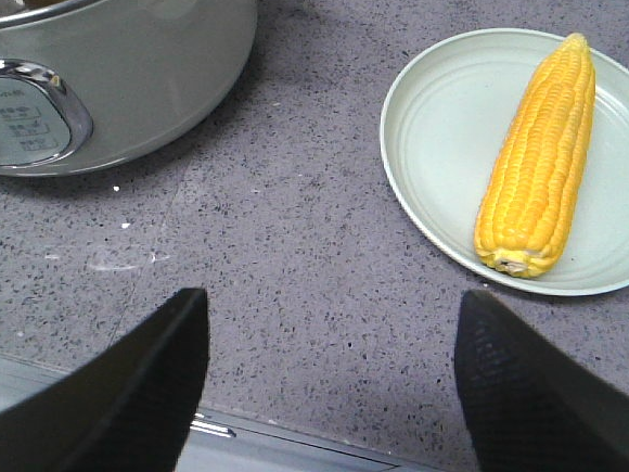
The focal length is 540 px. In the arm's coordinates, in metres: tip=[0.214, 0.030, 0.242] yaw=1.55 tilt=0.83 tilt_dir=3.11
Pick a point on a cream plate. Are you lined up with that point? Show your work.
Cream plate: at (451, 103)
Spot straight below the gripper: (323, 404)
Gap right in the picture ≈ 0.085 m
Gap up in the picture ≈ 0.197 m
Picture right, in the arm's axes = (cos(yaw), sin(yaw)) = (cos(1.55), sin(1.55)) = (0.021, 1.000)
Picture up, in the arm's axes = (-sin(yaw), cos(yaw)) = (-1.000, 0.021)
Move = gap right × picture right + gap up × picture up = 0.085 × (0.021, 1.000) + 0.197 × (-1.000, 0.021) = (-0.195, 0.089) m
New position = tip + move = (0.214, 0.030) + (-0.195, 0.089) = (0.019, 0.119) m
Length of the move = √((-0.195)² + 0.089²) = 0.214 m
Lined up (within 0.02 m)? 0.214 ≥ 0.02, so no
